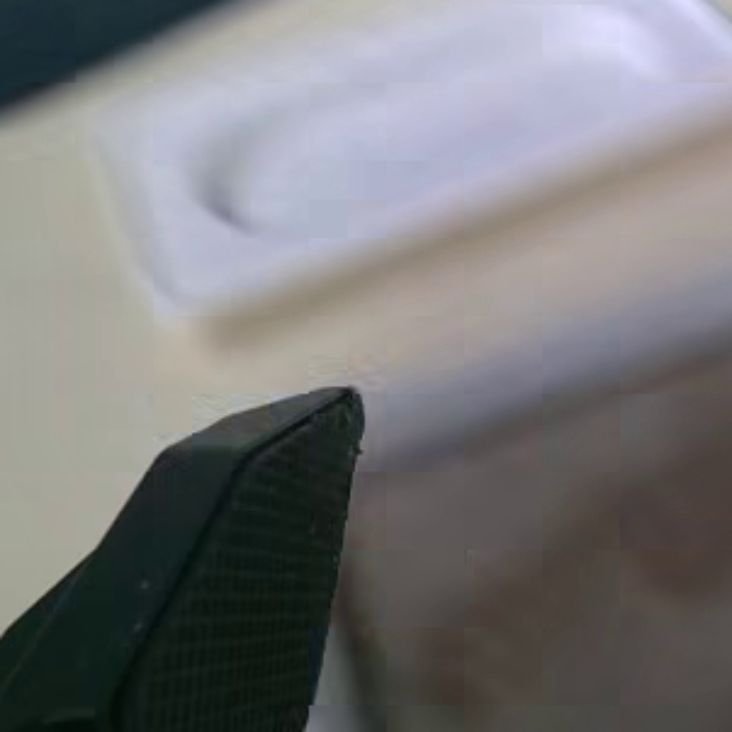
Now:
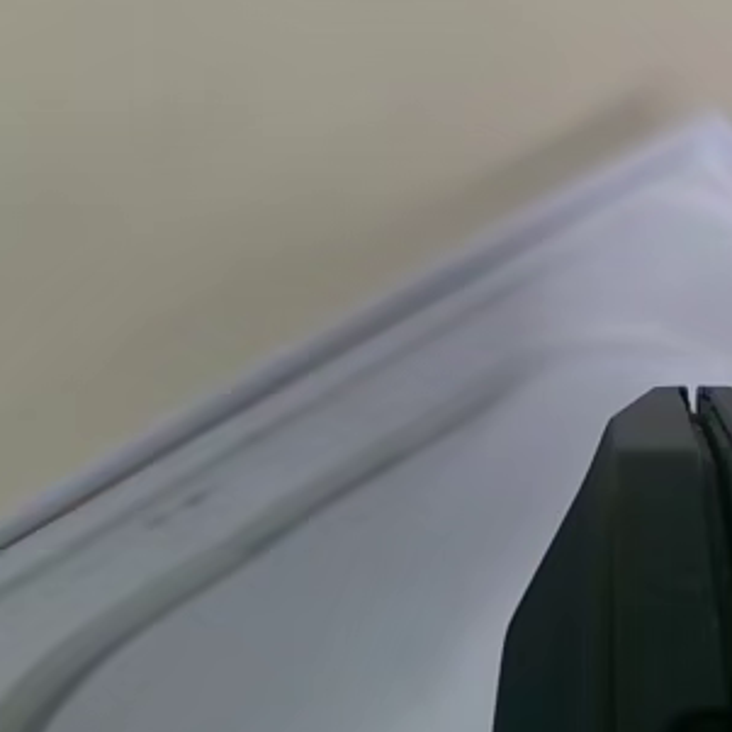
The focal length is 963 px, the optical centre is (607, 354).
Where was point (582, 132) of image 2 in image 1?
out of view
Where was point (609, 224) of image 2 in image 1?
out of view
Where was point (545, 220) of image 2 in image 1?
out of view
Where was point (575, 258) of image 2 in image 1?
out of view
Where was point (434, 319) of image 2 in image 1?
out of view
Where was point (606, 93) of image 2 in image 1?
out of view
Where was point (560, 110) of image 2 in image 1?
out of view
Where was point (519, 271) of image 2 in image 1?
out of view
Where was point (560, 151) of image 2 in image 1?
out of view
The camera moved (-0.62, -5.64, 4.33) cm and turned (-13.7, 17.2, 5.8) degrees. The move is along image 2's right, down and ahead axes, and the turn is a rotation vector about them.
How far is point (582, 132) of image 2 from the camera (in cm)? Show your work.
In image 1: out of view, so can't triangulate
Depth ≈ 17.1 cm
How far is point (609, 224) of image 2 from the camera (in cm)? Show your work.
In image 1: out of view, so can't triangulate
Depth ≈ 16.2 cm
